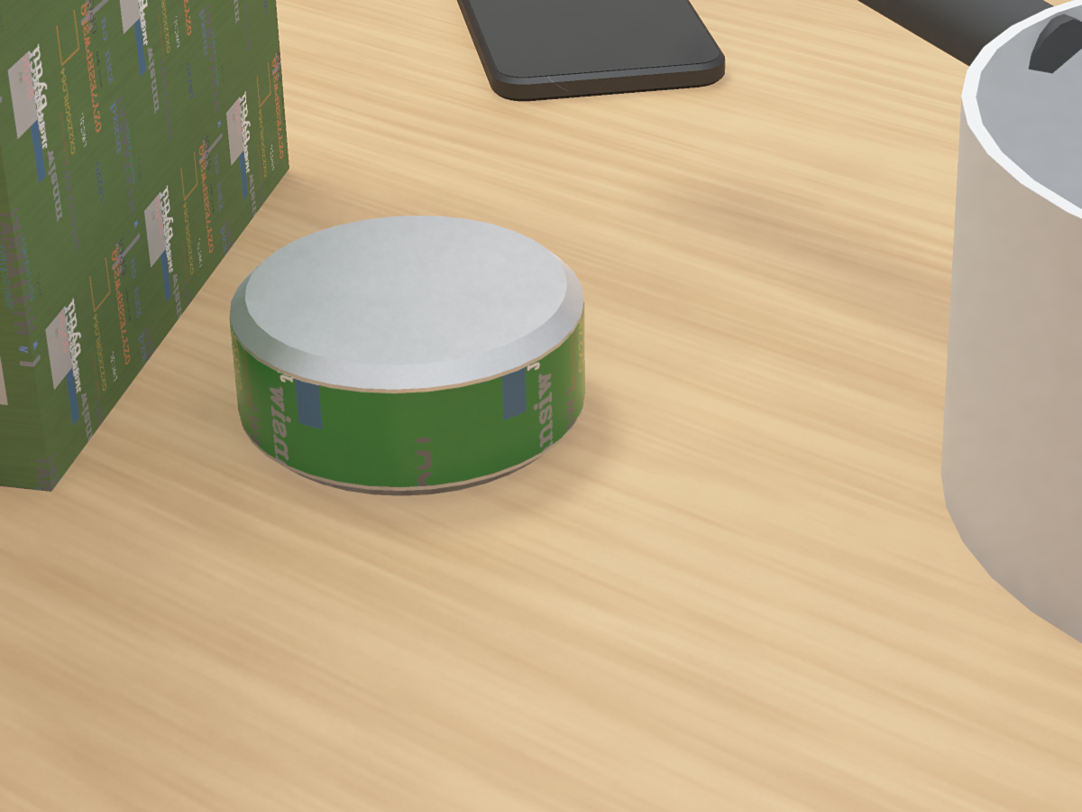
Input: Distance of point <344, 395> relative to point <470, 537> in centimetres? Roughly is fine.
Output: 4
Input: If I'm looking through this camera, how far away is the can near <408, 355> in centimetres? Roughly is fine.
Output: 51
Input: In three-dimensional space, how far apart are point <456, 376> and point <25, 347> in centimetres? Roughly is fine.
Output: 10
Input: How far off is point <344, 395> from whoever took this picture in centimetres? Roughly is fine.
Output: 51
Input: Measure point <1058, 384> to the can near <408, 355>, straight line. In centimetres, please. Roughly is fine.
Output: 15
